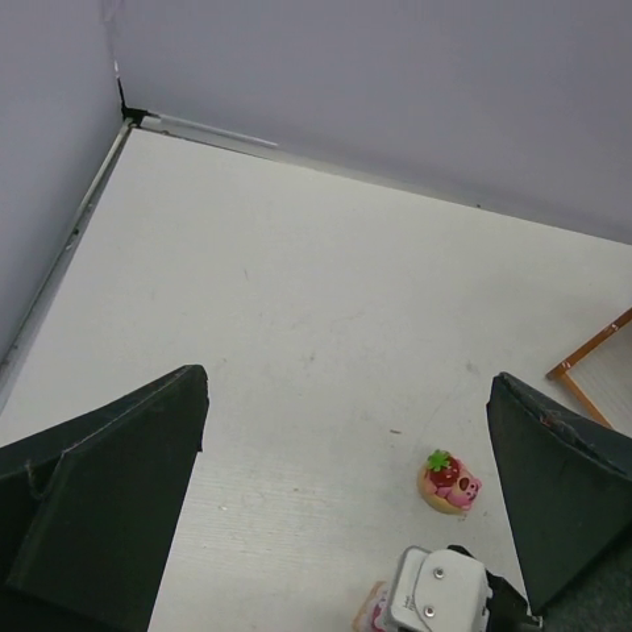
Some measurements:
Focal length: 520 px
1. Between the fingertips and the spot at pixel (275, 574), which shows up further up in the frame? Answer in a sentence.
The fingertips are further up in the frame.
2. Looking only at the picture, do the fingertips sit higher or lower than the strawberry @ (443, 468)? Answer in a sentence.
The fingertips are higher in the picture.
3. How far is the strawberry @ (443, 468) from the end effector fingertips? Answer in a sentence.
Measured from the fingertips, the strawberry @ (443, 468) is 0.390 meters away.
